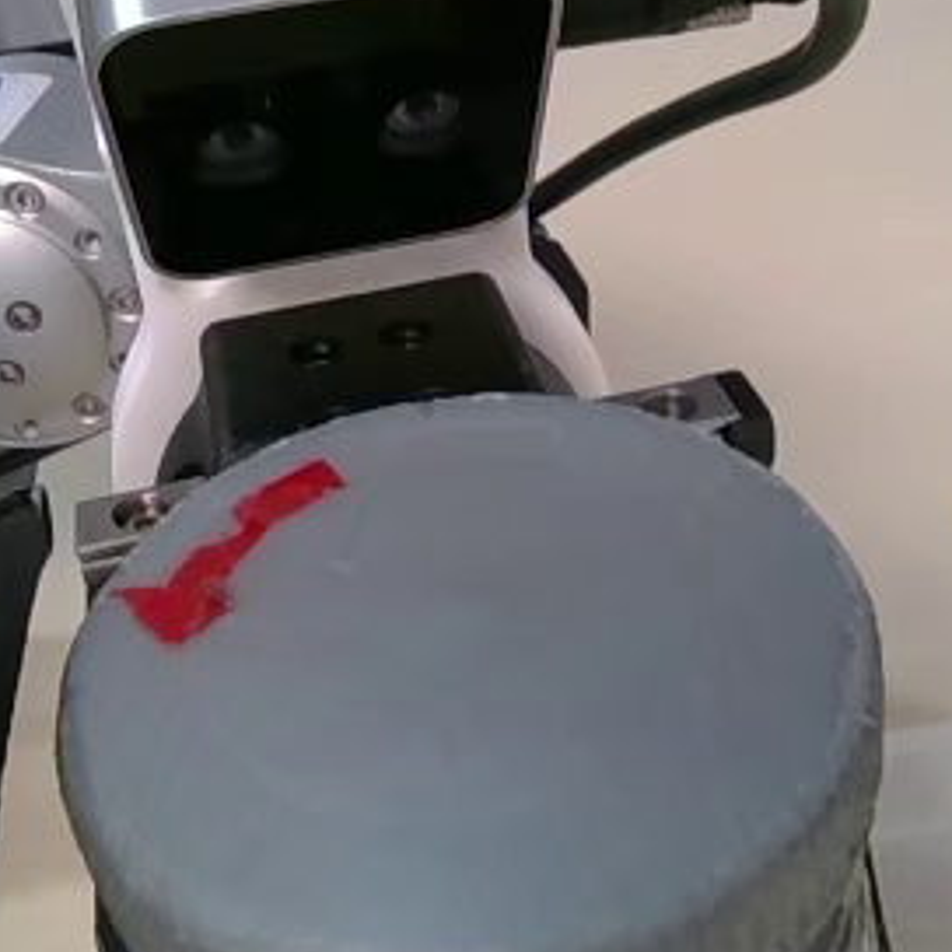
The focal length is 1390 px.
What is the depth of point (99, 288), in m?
0.230
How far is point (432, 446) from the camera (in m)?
0.093
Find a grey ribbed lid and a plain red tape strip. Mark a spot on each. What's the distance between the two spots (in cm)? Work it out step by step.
Grey ribbed lid: at (498, 789), depth ≈ 7.0 cm
Plain red tape strip: at (190, 603), depth ≈ 8.3 cm
Difference in the image plane ≈ 1.9 cm
Depth difference = 8.3 - 7.0 = 1.3 cm
Distance = √(difference in the image plane² + depth difference²) = √(1.9² + 1.3²) = 2.3 cm
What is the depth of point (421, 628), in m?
0.079
